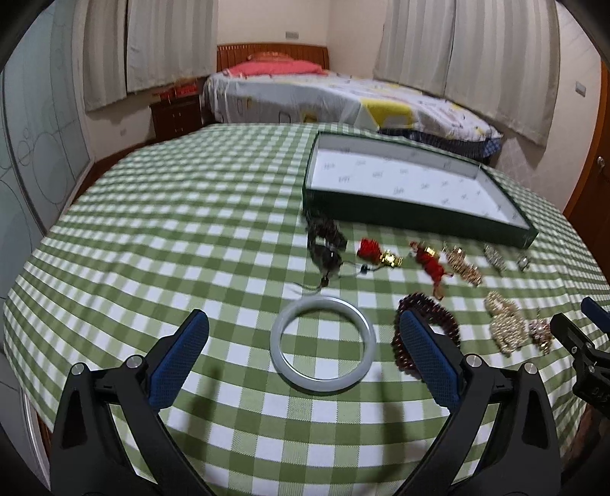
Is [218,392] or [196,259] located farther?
[196,259]

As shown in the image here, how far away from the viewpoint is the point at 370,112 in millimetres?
552

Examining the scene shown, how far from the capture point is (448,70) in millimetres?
1186

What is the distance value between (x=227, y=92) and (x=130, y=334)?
1711 millimetres

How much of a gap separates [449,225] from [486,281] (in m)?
0.076

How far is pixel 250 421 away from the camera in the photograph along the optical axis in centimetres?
10.5

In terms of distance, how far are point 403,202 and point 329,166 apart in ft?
0.513

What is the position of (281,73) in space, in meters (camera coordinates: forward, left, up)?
(1.655, 0.207, 1.515)

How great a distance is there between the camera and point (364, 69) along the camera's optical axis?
1938mm

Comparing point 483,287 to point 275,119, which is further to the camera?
point 275,119

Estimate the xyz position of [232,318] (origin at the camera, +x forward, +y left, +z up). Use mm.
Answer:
(156, 52, -52)

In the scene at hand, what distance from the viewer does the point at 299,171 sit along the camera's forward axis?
1.062 ft

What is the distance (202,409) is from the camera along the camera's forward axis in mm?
106

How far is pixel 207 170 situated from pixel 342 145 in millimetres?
228

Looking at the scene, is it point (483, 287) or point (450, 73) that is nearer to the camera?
point (483, 287)

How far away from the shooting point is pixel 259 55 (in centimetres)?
169.1

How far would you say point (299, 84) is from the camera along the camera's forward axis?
723mm
